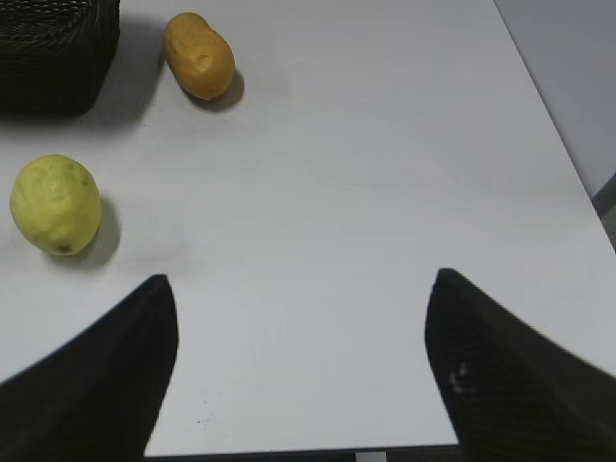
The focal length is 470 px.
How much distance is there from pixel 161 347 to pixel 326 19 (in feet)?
1.731

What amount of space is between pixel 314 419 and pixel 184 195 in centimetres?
21.4

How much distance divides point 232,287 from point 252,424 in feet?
0.324

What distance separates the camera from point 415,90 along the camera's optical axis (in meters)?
0.482

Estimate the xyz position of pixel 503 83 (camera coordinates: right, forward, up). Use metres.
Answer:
(0.197, 0.485, 0.133)

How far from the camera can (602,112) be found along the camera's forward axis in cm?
45.2

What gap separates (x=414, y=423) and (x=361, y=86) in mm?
327

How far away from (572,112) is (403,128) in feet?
0.530

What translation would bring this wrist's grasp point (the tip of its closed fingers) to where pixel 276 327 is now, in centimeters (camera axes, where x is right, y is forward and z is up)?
(-2.3, 21.4, -5.6)

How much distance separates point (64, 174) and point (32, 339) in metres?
0.119

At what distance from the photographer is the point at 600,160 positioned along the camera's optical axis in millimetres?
418

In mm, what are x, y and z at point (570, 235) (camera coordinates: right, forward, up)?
(205, 375, -17)

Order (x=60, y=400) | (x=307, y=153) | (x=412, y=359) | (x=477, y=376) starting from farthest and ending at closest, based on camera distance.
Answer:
(x=307, y=153)
(x=412, y=359)
(x=477, y=376)
(x=60, y=400)

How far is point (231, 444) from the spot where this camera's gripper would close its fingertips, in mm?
210

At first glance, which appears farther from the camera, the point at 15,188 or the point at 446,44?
the point at 446,44

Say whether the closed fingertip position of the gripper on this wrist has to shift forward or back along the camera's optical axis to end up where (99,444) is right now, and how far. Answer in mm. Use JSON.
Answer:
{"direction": "back", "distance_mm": 45}

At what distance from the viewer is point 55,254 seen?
1.160 feet

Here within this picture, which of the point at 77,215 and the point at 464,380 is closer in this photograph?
the point at 464,380

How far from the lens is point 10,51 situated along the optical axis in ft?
1.217

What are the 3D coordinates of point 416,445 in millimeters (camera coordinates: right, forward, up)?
(64, 287, -140)

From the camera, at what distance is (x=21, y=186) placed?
1.132 feet

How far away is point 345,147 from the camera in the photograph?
438 mm

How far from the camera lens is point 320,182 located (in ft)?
1.358

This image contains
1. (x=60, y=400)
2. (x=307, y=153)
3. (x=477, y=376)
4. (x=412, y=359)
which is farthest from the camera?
(x=307, y=153)

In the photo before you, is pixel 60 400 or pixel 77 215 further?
pixel 77 215

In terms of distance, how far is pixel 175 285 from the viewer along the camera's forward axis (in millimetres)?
358

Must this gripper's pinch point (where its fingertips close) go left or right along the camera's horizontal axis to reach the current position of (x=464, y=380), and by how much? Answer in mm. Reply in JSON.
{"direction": "right", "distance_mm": 34}
